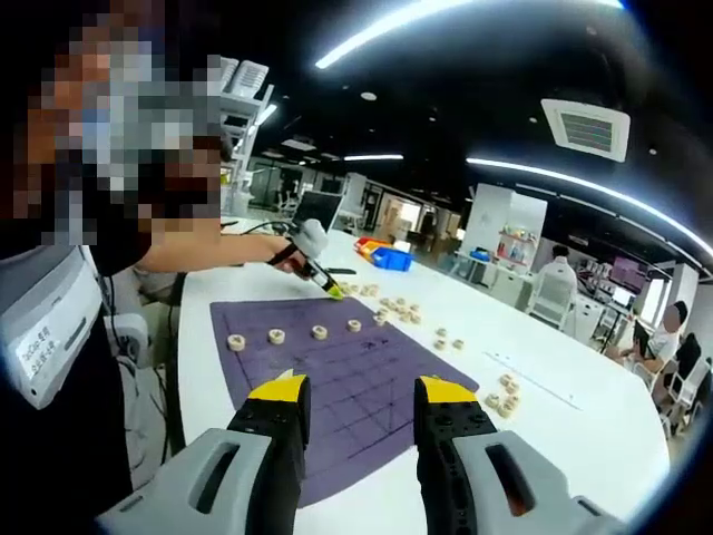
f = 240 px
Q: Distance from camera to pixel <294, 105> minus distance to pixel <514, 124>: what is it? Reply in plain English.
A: From the camera, pixel <294, 105> is more distant than pixel <514, 124> by 1.23 m.
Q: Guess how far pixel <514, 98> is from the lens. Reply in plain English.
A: The distance between the lens and pixel <514, 98> is 1.54 m.
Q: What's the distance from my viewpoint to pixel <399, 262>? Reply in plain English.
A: Along the camera's viewing axis, pixel <399, 262> is 1.05 m out.
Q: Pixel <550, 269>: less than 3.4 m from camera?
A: Yes
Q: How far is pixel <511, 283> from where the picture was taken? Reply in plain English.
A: Measured from the camera, pixel <511, 283> is 2.69 m away.
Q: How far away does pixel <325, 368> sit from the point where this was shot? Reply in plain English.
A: The camera is separated from pixel <325, 368> by 0.32 m.
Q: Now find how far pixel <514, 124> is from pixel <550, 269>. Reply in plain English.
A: The actual distance between pixel <550, 269> and pixel <514, 124> is close to 1.79 m.
